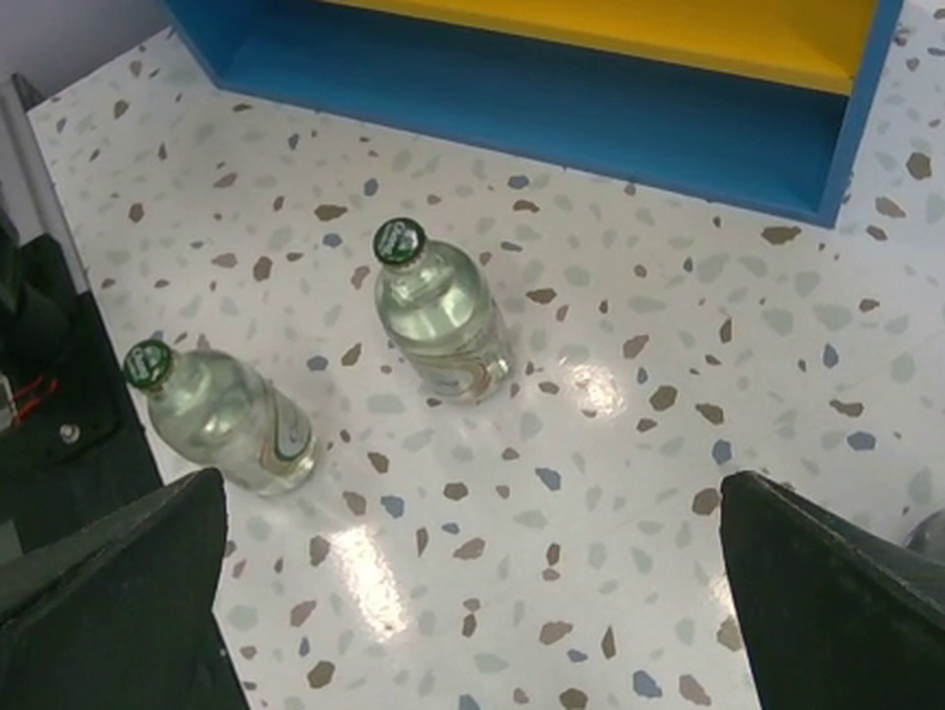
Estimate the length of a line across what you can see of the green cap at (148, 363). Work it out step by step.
Real size ≈ 2.7 cm
Edges: (129, 383), (167, 345)
Apparent size = √((167 - 129)² + (383 - 345)²) = 54 px
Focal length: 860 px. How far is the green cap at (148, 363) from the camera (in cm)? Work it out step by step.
Depth = focal length × real size / apparent size = 860 × 2.7 / 54 = 43.0 cm
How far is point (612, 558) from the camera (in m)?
0.52
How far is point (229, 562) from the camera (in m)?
0.57
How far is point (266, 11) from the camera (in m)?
0.73
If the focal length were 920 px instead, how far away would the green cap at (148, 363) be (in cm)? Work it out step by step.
Depth = focal length × real size / apparent size = 920 × 2.7 / 54 = 46.0 cm
